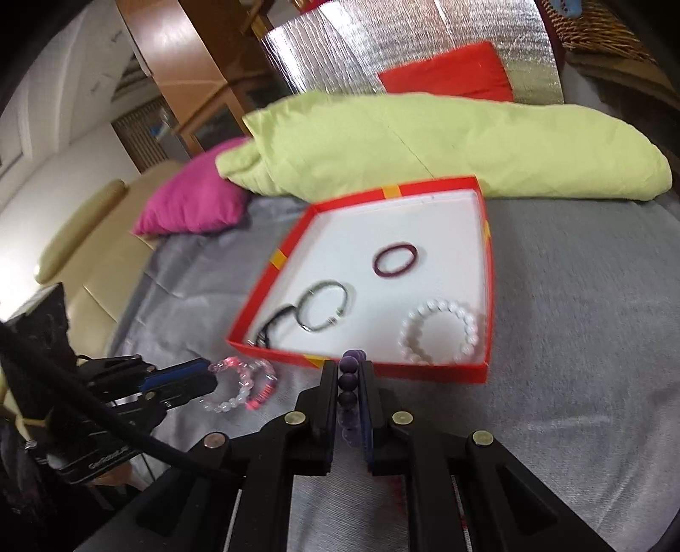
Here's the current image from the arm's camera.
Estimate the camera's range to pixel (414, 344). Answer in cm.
20.3 cm.
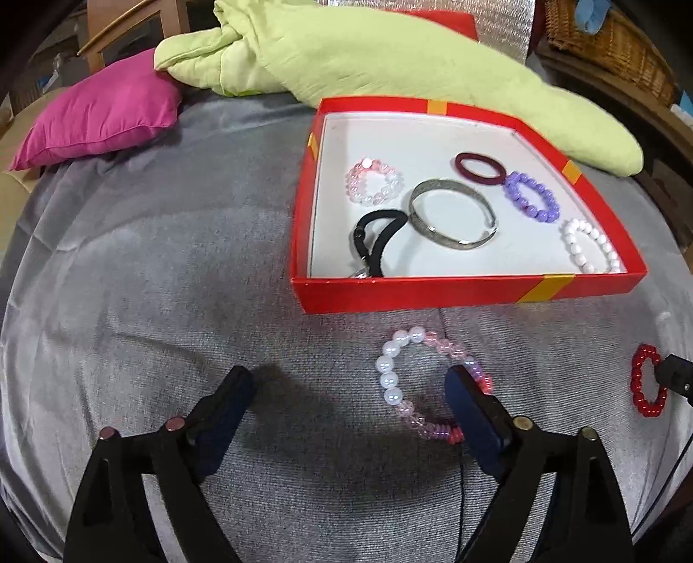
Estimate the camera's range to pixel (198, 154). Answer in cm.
26.5 cm.
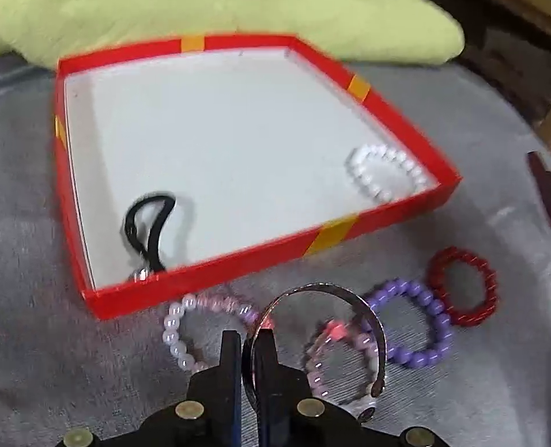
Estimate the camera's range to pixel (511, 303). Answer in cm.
22.1 cm.
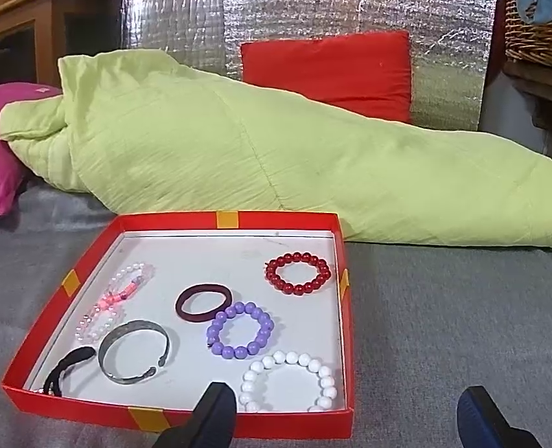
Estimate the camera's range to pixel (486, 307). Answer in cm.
33.6 cm.
